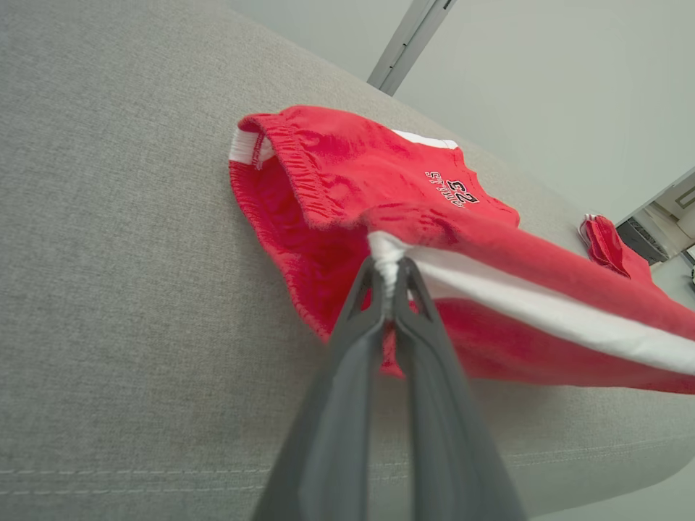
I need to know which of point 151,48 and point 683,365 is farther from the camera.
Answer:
Point 151,48.
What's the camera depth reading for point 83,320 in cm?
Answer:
Around 16.0 cm.
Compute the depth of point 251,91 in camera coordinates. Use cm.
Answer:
Around 29.8 cm.
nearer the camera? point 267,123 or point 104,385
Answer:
Point 104,385.
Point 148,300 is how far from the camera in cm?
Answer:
Around 17.5 cm.
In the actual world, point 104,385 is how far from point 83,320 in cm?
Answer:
Around 3.0 cm.
